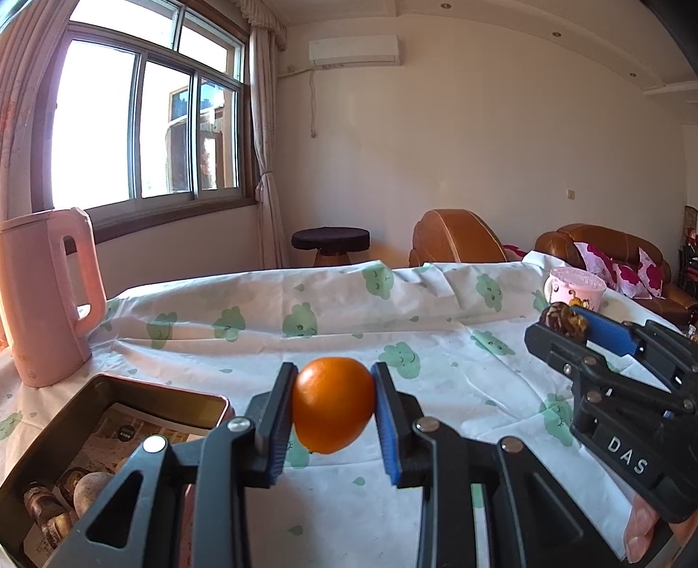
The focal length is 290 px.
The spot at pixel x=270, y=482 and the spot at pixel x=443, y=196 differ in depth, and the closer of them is the spot at pixel x=270, y=482.
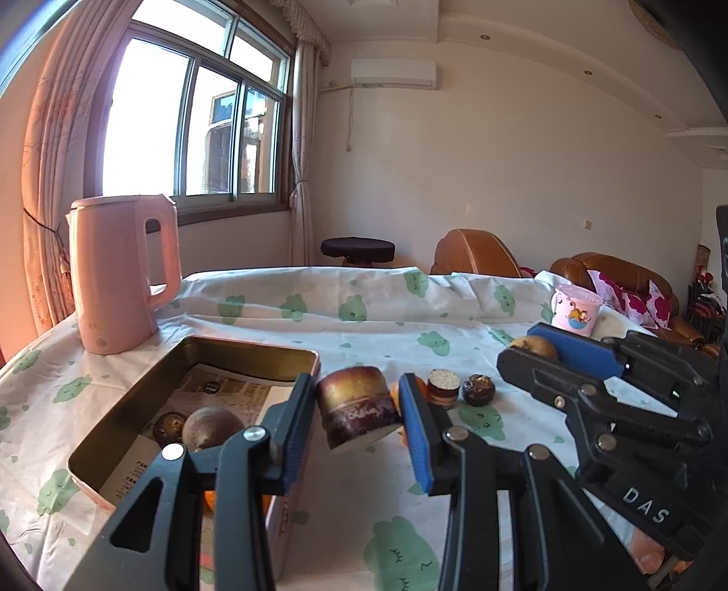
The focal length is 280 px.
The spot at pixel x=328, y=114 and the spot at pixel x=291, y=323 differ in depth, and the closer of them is the spot at pixel x=291, y=323.
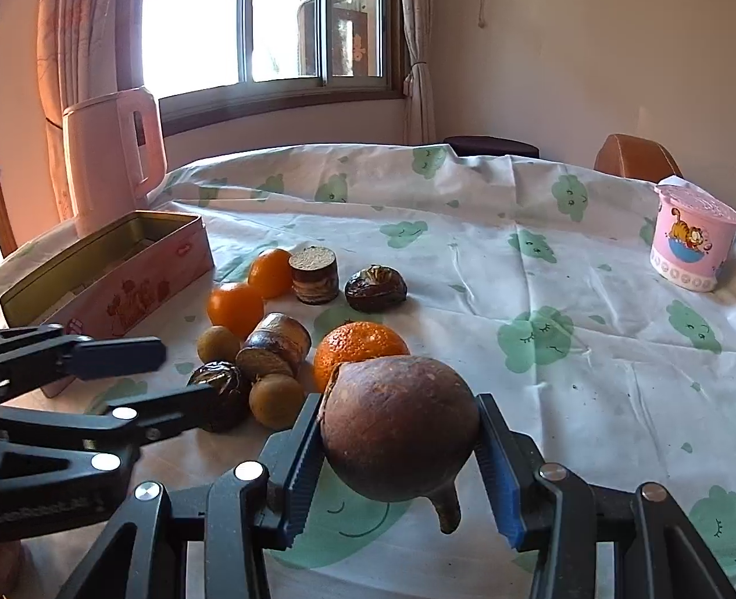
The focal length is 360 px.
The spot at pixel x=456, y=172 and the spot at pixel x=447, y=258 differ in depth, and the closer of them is the spot at pixel x=447, y=258.
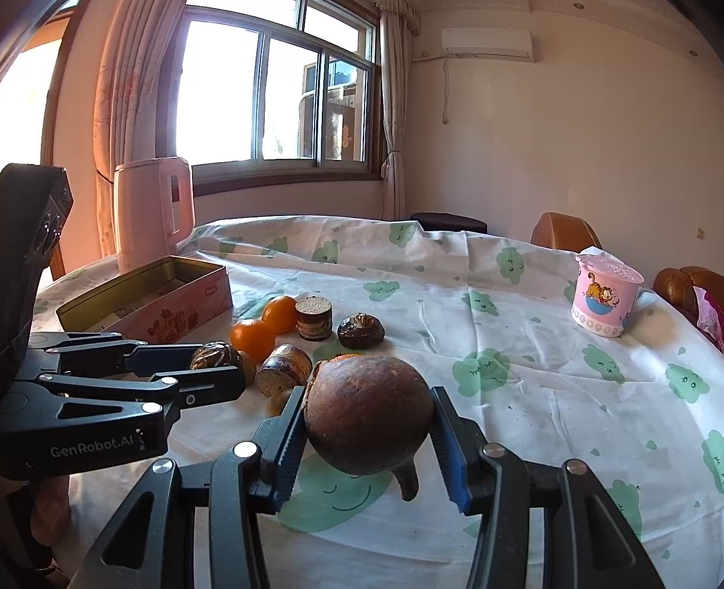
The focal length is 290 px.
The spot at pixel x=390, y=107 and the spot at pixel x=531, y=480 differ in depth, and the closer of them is the spot at pixel x=531, y=480.
